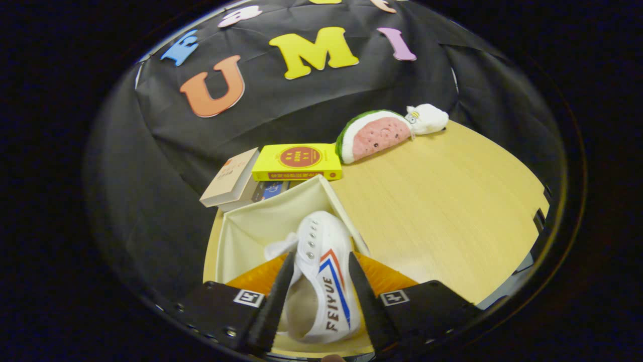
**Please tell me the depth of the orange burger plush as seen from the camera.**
Can't see any orange burger plush.

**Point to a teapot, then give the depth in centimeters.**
Teapot not visible.

